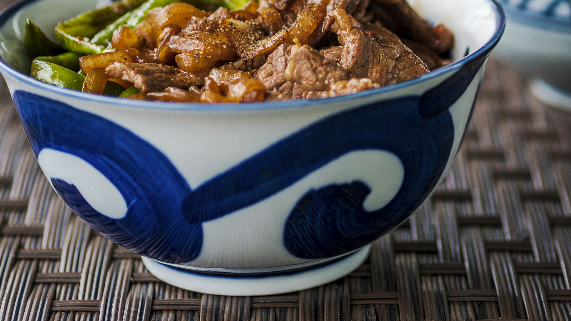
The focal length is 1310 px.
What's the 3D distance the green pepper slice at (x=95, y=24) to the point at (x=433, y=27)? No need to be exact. 11 cm
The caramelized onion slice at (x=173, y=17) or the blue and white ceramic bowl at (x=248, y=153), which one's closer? the blue and white ceramic bowl
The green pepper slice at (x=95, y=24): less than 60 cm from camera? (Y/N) Y
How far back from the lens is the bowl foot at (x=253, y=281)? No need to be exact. 38 cm
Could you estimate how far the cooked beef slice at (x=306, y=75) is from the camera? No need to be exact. 37 cm
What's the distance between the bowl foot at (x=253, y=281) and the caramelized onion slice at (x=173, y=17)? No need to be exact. 9 cm
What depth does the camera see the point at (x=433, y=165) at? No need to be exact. 38 cm
